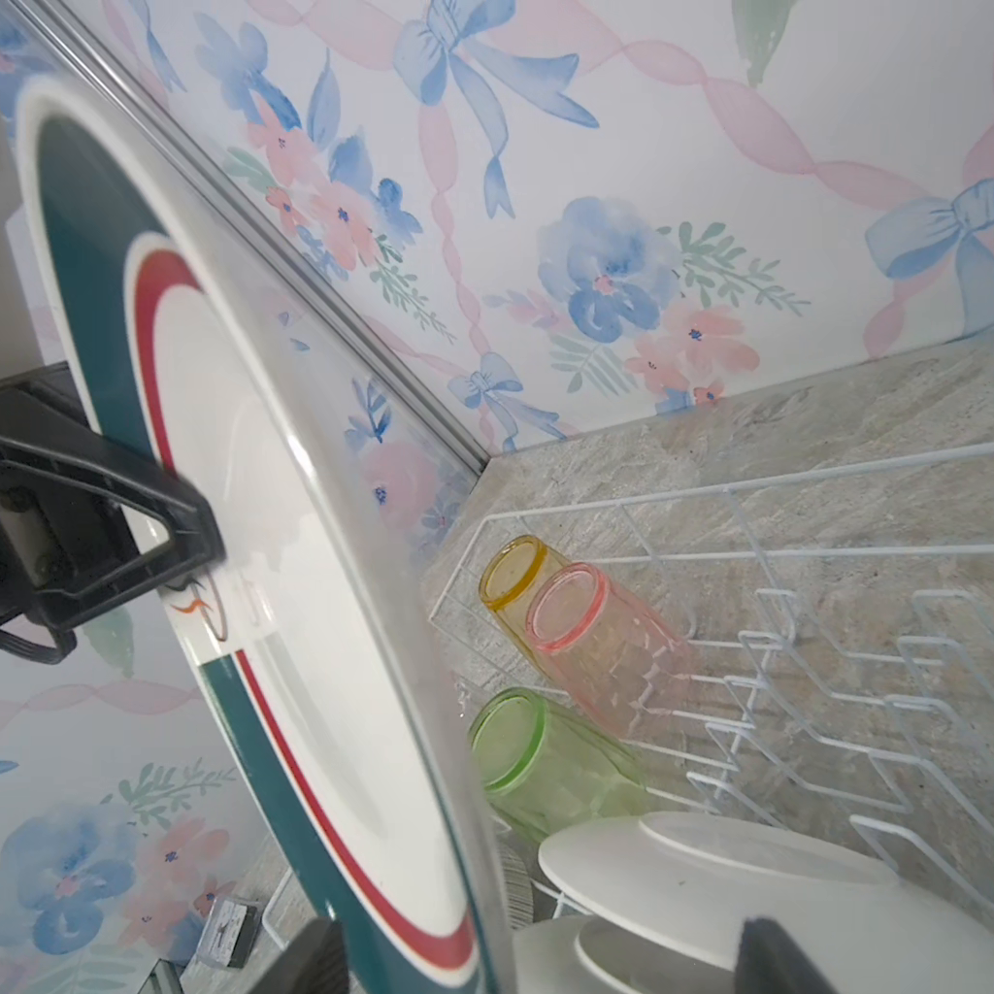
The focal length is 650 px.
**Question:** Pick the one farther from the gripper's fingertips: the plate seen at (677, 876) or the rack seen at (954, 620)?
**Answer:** rack

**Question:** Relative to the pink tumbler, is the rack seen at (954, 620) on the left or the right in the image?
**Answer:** right

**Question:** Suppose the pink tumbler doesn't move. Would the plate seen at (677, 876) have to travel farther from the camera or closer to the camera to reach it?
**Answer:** farther

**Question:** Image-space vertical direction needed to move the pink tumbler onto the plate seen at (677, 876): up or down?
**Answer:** down

